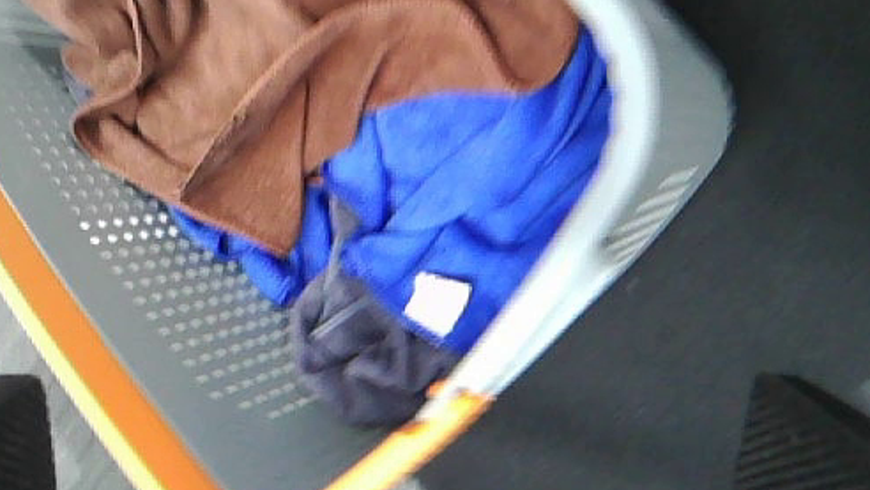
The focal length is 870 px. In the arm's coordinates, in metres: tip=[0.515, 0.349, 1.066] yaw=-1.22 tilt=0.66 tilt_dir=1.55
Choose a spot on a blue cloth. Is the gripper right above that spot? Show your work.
Blue cloth: pixel (480, 179)
Going straight down, the gripper lands at: (817, 205)
Gap right in the image ≈ -0.122 m
Gap up in the image ≈ 0.008 m
Image right, in the arm's axes = (cos(yaw), sin(yaw)) = (cos(-1.22), sin(-1.22)) = (0.344, -0.939)
Image up, in the arm's axes = (-sin(yaw), cos(yaw)) = (0.939, 0.344)
Move = gap right · image right + gap up · image up = -0.122 · (0.344, -0.939) + 0.008 · (0.939, 0.344) = (-0.034, 0.117) m
Target = tip + move = (0.515, 0.349) + (-0.034, 0.117) = (0.481, 0.466) m
Length of the move = √((-0.034)² + 0.117²) = 0.122 m
Lined up (within 0.02 m)? 0.122 ≥ 0.02, so no
